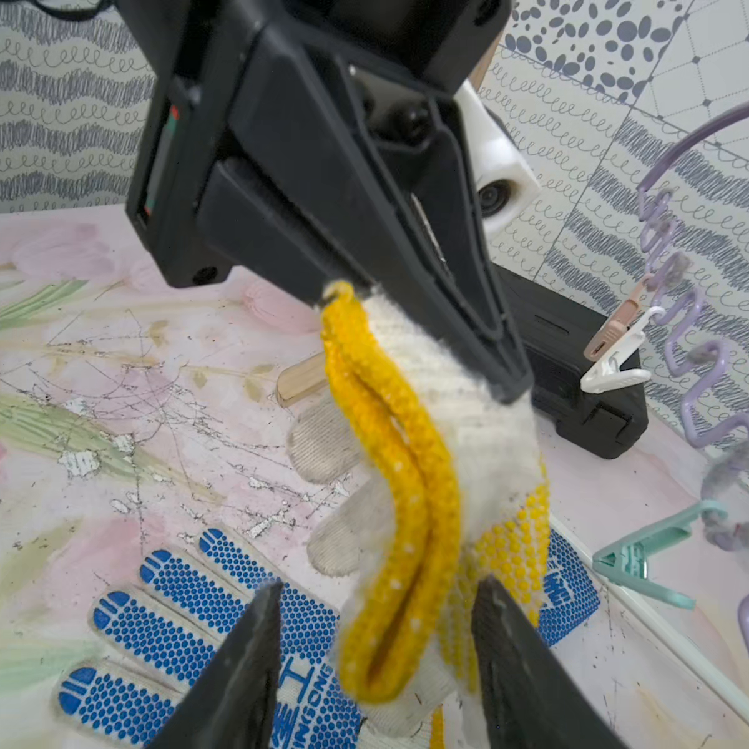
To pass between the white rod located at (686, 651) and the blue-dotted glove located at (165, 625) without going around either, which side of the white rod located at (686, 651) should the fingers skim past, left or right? Left.
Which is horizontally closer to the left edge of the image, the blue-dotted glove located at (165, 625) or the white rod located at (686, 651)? The blue-dotted glove.
